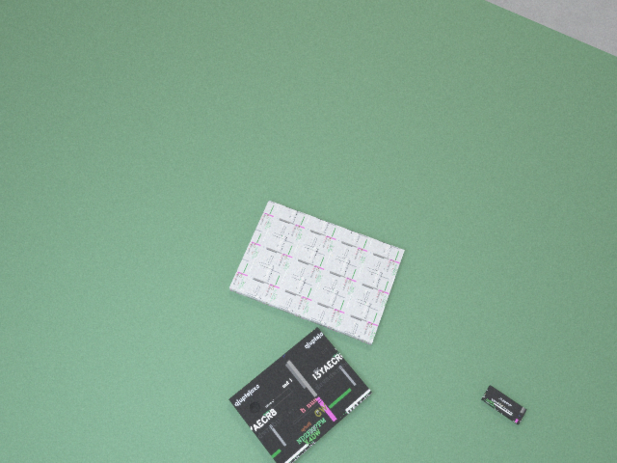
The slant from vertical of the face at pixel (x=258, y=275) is 90°.
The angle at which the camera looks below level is 69°.
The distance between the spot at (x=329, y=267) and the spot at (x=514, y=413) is 32.8 centimetres.
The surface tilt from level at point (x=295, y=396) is 0°.
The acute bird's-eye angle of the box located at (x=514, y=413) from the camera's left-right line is 35°.
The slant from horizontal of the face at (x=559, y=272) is 0°.
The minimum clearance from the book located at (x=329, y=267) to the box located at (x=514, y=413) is 17.0 centimetres.
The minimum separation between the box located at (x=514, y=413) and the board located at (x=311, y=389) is 15.4 centimetres.
